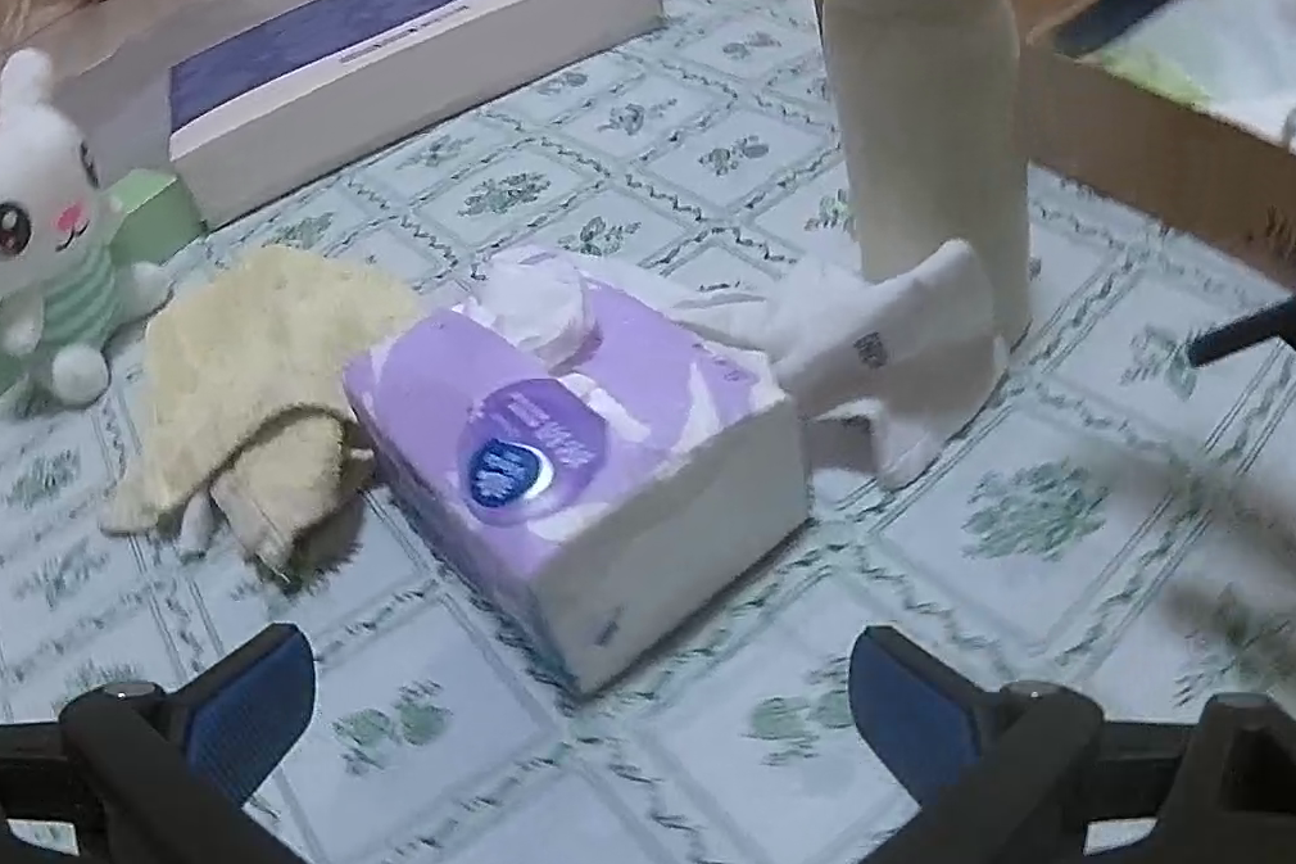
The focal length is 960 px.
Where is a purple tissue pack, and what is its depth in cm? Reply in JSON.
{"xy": [578, 446], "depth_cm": 26.2}
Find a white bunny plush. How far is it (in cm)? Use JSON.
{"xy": [25, 222], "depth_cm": 43.1}
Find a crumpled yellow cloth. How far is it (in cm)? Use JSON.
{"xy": [252, 388], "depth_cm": 37.5}
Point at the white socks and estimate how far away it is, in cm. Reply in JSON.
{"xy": [879, 363], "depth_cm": 30.2}
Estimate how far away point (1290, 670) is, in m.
0.22
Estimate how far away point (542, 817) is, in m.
0.25
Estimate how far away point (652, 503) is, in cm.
25.7
